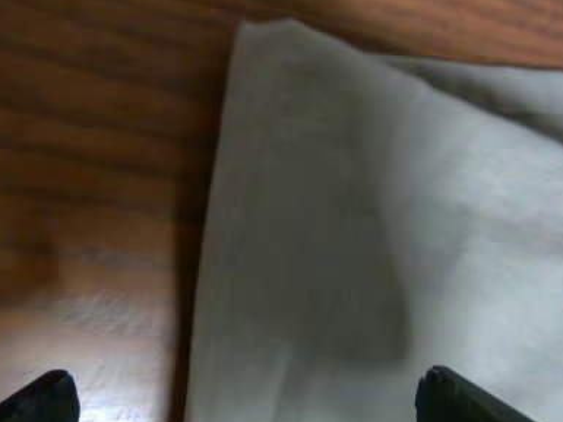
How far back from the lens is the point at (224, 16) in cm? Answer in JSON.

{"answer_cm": 12.4}

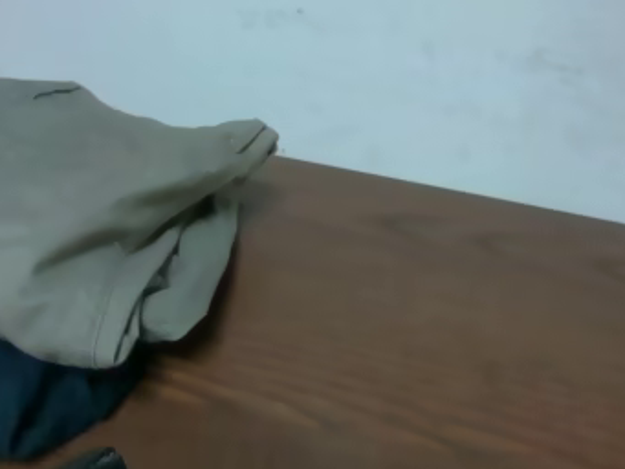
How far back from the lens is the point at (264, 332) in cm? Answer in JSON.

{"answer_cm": 38.6}

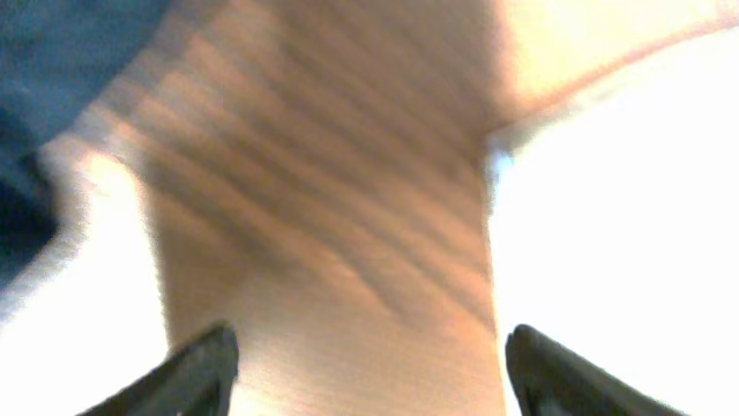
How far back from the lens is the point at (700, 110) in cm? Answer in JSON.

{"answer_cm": 18.9}

